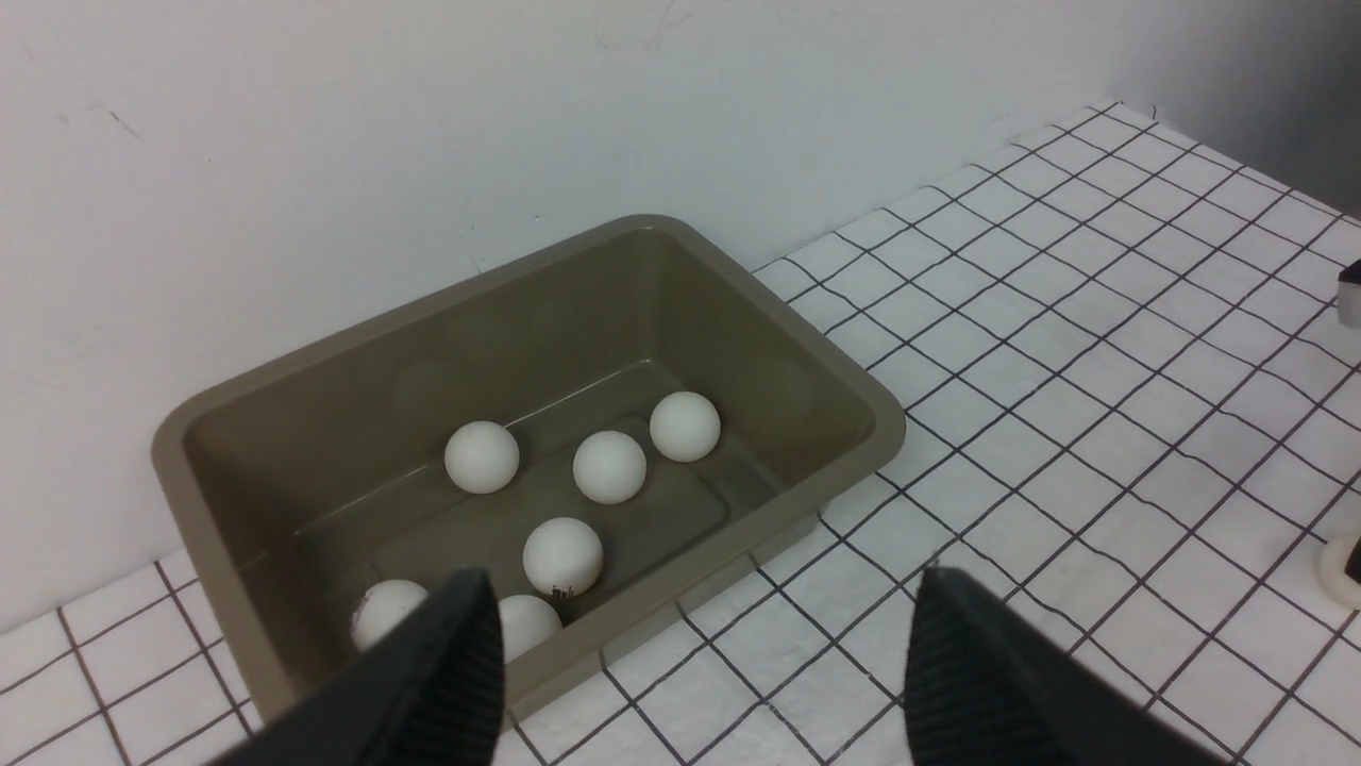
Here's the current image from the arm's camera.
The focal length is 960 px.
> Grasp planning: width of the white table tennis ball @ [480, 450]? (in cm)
3.9 centimetres
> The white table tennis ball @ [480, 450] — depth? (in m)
0.514 metres
